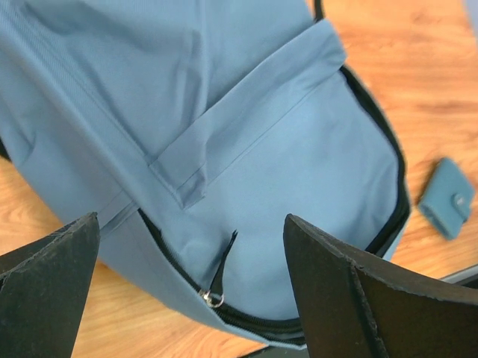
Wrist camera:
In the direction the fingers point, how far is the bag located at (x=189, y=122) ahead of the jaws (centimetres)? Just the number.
8
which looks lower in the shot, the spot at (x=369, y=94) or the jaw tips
The jaw tips
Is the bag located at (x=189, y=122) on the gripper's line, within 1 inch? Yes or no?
Yes
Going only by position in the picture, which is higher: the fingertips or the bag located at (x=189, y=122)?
The bag located at (x=189, y=122)
